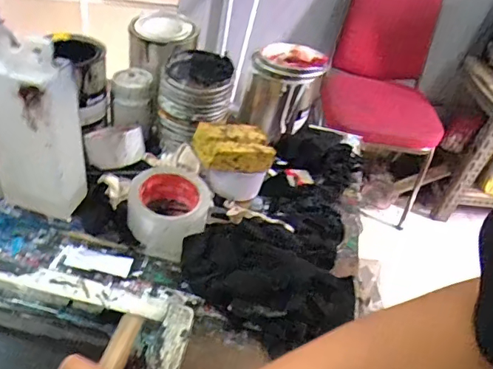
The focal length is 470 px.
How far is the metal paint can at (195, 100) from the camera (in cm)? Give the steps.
Edge pixels: (177, 51), (177, 148)
Physical size ≈ 14.5 cm
Size in pixels = 148 - 51 = 97 px
Depth = focal length * physical size / size in pixels = 470 * 14.5 / 97 = 70.3 cm
